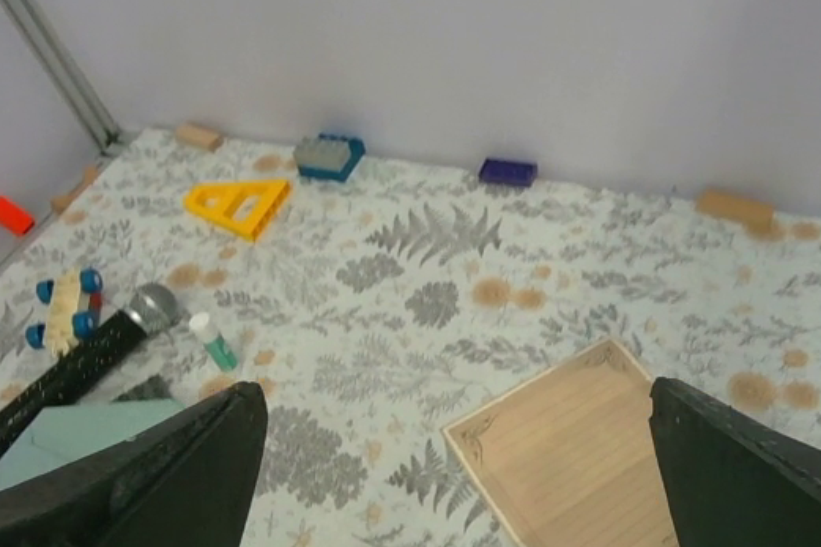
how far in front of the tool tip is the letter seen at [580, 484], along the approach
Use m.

0.16

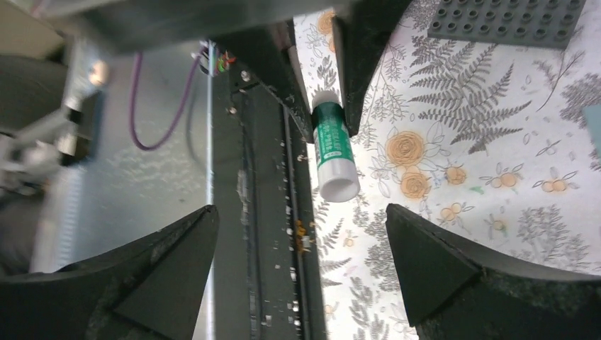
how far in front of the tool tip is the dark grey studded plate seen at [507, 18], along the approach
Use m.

0.23

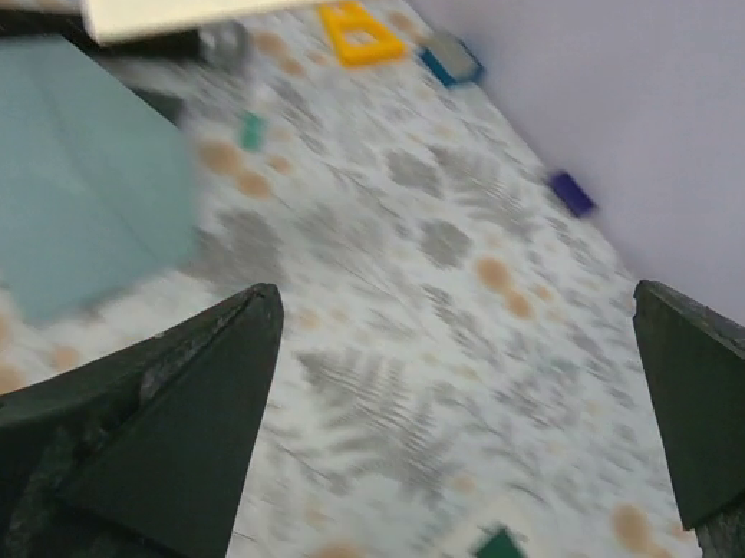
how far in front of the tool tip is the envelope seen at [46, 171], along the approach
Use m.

0.24

